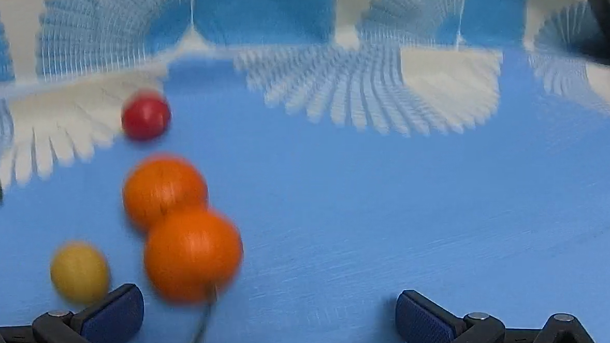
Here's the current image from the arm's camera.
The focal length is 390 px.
<question>Assuming they are the same real size, which would fill less of this camera's frame, the orange fruit at (x=194, y=248) or the red fruit at (x=145, y=117)?</question>
<answer>the red fruit</answer>
<question>Dragging both straight at the camera, does the red fruit at (x=145, y=117) reach it after the orange fruit at (x=194, y=248)?</question>
<answer>yes</answer>
<question>Which of the red fruit at (x=145, y=117) or the orange fruit at (x=194, y=248) leaves more empty space between itself and the top of the image?</question>
<answer>the orange fruit</answer>
